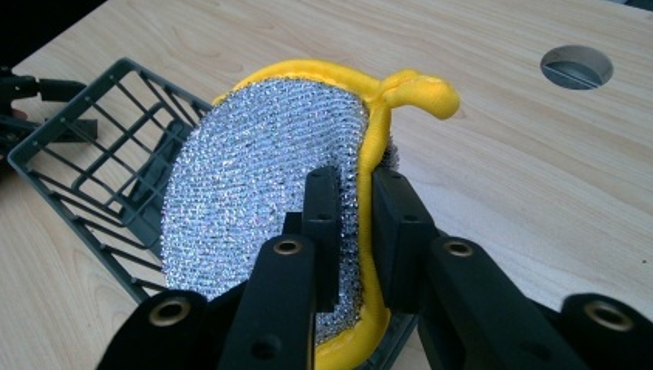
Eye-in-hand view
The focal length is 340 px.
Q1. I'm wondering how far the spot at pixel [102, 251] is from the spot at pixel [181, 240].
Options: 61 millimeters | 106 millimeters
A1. 61 millimeters

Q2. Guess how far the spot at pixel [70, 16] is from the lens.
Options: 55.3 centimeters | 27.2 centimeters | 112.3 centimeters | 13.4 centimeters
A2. 55.3 centimeters

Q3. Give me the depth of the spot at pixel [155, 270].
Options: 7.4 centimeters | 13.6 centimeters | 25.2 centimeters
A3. 25.2 centimeters

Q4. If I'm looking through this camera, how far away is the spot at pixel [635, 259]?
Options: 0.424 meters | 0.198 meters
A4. 0.198 meters

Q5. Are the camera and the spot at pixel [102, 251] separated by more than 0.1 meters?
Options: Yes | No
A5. Yes

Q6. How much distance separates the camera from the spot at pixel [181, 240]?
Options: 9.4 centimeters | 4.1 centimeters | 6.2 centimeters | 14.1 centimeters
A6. 14.1 centimeters

